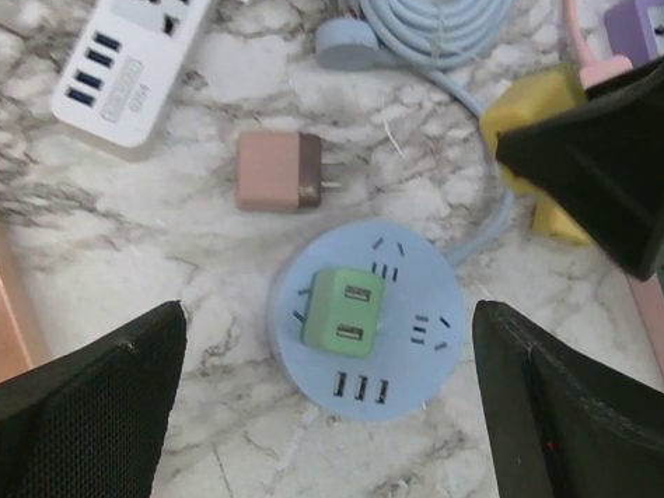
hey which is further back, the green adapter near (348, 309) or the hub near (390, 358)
The hub.
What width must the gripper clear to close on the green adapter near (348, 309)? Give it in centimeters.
Around 4cm.
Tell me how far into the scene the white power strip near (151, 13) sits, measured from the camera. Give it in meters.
Around 0.31m.
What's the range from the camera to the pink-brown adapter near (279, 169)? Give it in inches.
Around 13in.
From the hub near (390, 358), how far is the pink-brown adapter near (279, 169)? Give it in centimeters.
Around 12cm.
